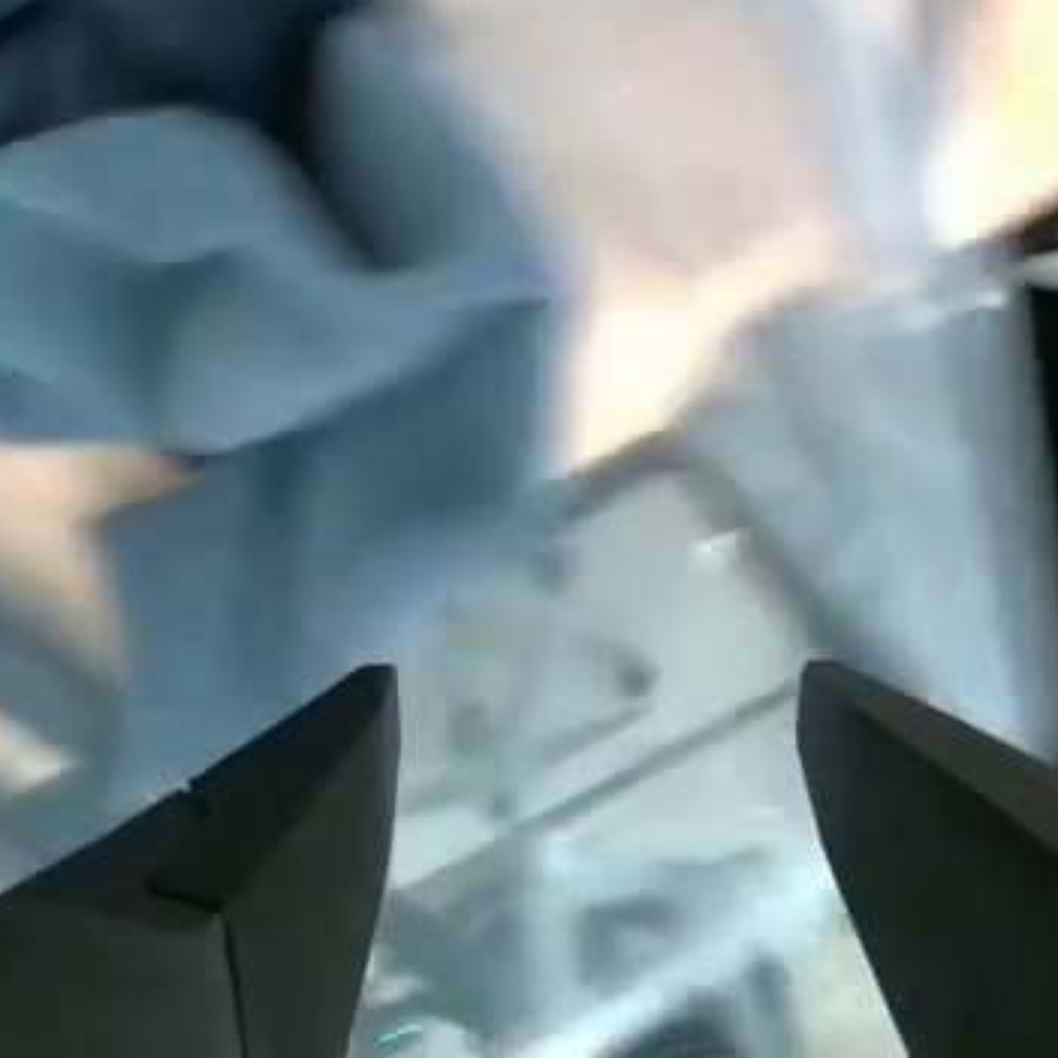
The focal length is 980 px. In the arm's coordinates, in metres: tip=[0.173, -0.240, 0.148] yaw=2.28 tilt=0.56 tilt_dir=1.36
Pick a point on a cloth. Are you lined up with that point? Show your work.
Cloth: at (209, 278)
Spot straight below the gripper: (319, 187)
Gap right in the picture ≈ -0.026 m
Gap up in the picture ≈ -0.008 m
Picture right, in the arm's axes = (cos(yaw), sin(yaw)) = (cos(2.28), sin(2.28)) = (-0.651, 0.759)
Picture up, in the arm's axes = (-sin(yaw), cos(yaw)) = (-0.759, -0.651)
Move = gap right × picture right + gap up × picture up = -0.026 × (-0.651, 0.759) + (-0.008) × (-0.759, -0.651) = (0.023, -0.015) m
Goal = tip + move = (0.173, -0.240) + (0.023, -0.015) = (0.196, -0.255) m
Distance to move = √(0.023² + (-0.015)²) = 0.027 m
Lined up (within 0.02 m)? 0.027 ≥ 0.02, so no
